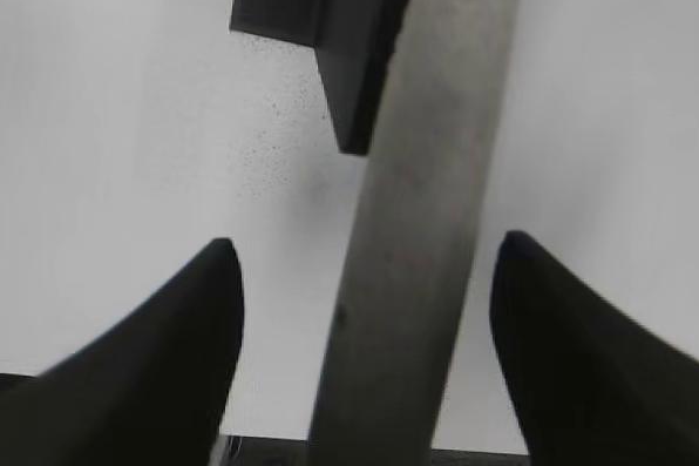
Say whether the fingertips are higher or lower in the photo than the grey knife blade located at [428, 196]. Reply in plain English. In the photo, the fingertips appear lower than the grey knife blade located at [428, 196].
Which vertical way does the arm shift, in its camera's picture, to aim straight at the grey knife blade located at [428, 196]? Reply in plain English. Move up in the image.
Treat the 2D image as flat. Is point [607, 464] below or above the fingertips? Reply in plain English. In the 2D image, point [607, 464] is below the fingertips.
